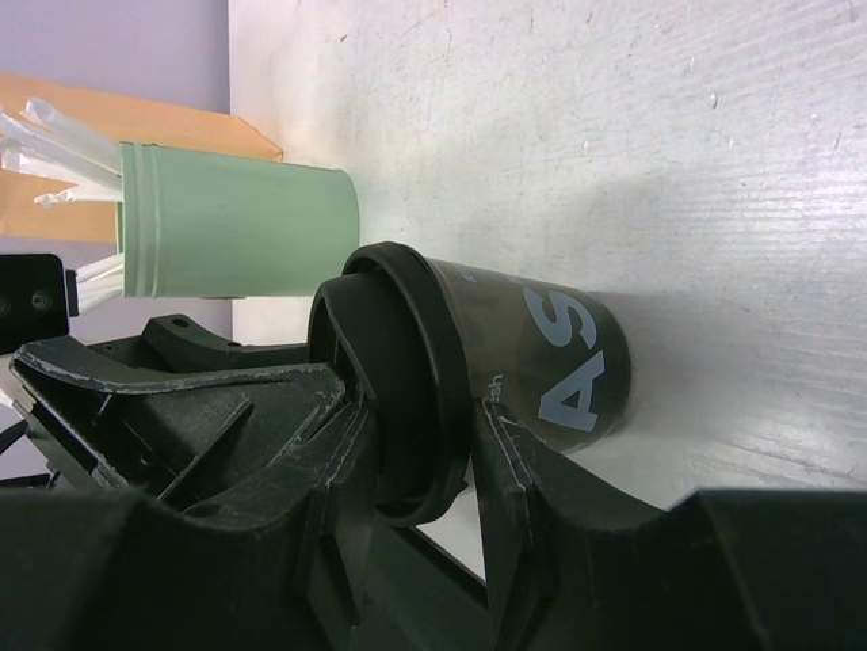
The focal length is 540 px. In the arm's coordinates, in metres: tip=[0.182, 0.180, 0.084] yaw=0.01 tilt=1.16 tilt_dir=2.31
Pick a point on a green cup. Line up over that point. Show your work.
Green cup: pixel (212, 224)
Spot straight below the gripper: (615, 361)
Offset right in the image ≈ -0.250 m
Offset up in the image ≈ 0.060 m
Image right, in the arm's axes = (cos(yaw), sin(yaw)) = (cos(0.01), sin(0.01)) = (1.000, 0.010)
Image up, in the arm's axes = (-sin(yaw), cos(yaw)) = (-0.010, 1.000)
Move = offset right × image right + offset up × image up = -0.250 × (1.000, 0.010) + 0.060 × (-0.010, 1.000) = (-0.251, 0.057) m
New position = tip + move = (0.182, 0.180) + (-0.251, 0.057) = (-0.069, 0.237) m
Distance to move = √((-0.251)² + 0.057²) = 0.257 m
Already lined up (within 0.02 m)? 0.257 ≥ 0.02, so no
